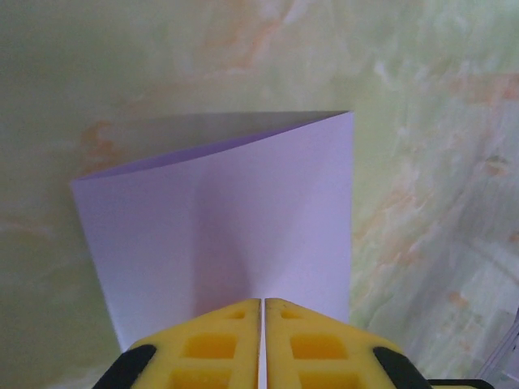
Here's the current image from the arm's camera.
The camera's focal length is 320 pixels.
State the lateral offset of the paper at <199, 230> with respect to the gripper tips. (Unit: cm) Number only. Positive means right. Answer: -1.6
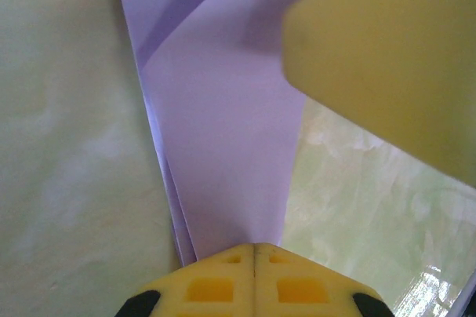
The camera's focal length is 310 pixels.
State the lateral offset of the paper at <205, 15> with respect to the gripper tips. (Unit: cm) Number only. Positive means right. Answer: -1.2
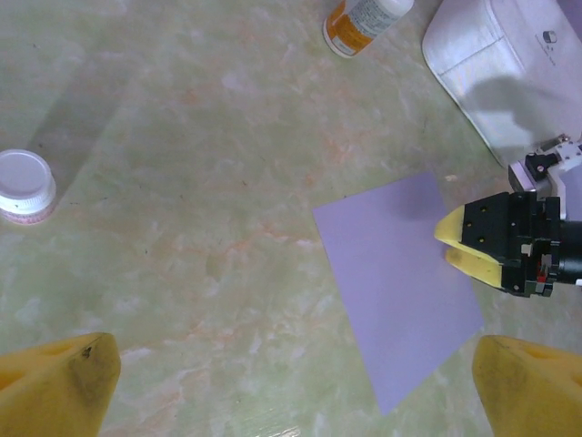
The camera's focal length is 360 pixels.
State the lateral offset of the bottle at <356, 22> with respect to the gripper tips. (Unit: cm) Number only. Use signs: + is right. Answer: 5.7
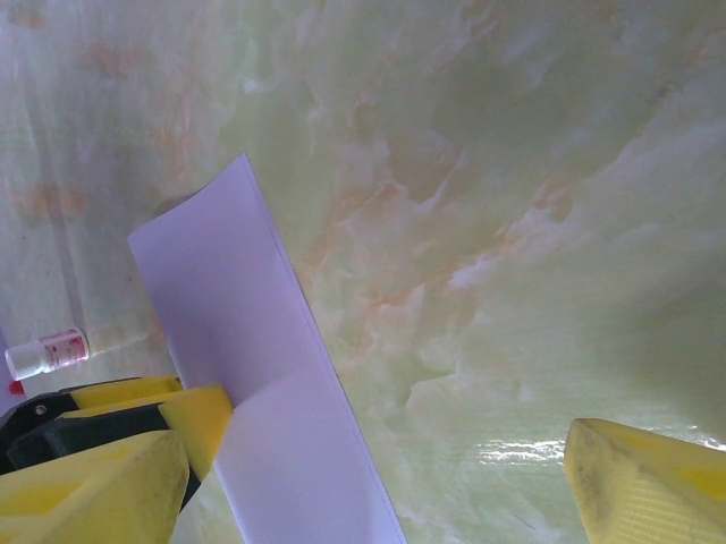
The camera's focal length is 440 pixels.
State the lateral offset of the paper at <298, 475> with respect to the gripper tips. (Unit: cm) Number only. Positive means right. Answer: -3.4
